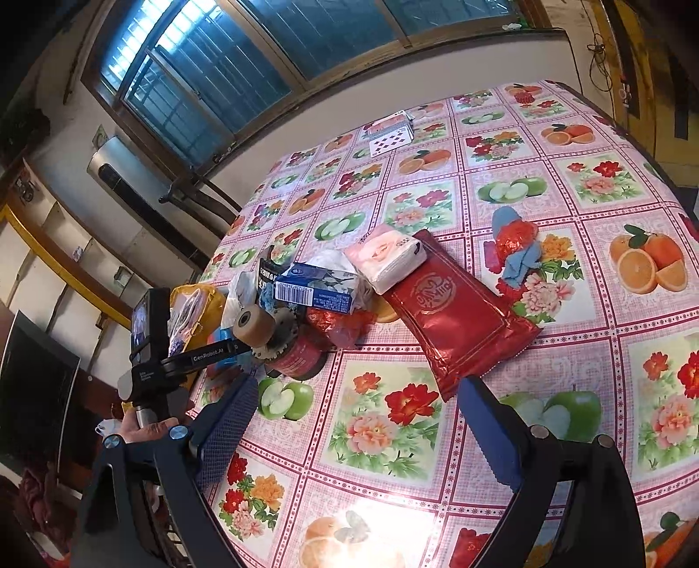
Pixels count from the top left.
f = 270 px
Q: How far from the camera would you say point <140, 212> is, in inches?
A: 55.9 in.
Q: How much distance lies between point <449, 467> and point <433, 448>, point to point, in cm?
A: 1.9 cm.
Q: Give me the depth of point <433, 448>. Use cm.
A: 16.6 cm.
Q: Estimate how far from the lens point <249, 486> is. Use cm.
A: 21.1 cm.
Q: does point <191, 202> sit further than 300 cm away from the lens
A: No.
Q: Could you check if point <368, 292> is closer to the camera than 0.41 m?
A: Yes.
